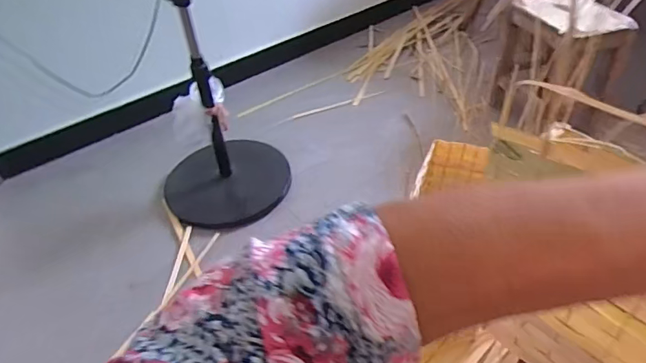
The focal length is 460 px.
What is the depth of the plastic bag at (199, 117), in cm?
123.5
